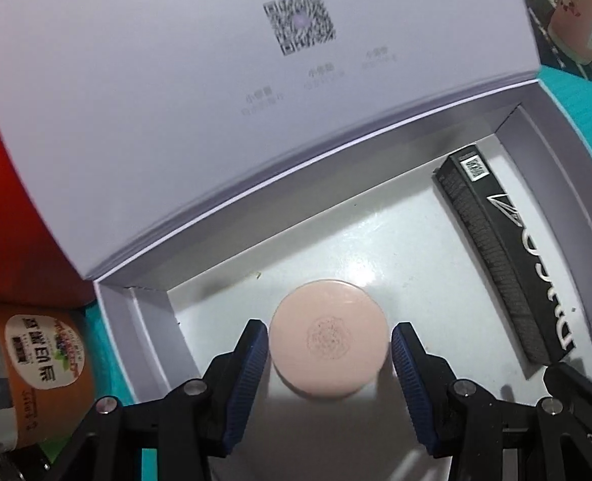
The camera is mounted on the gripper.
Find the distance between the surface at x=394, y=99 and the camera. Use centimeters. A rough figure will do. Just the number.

10

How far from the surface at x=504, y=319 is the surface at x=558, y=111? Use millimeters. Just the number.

111

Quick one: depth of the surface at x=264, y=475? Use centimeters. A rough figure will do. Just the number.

13

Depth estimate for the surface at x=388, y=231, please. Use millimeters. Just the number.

149

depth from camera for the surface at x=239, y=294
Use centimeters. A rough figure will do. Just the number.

15

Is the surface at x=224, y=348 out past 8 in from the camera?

Nope.

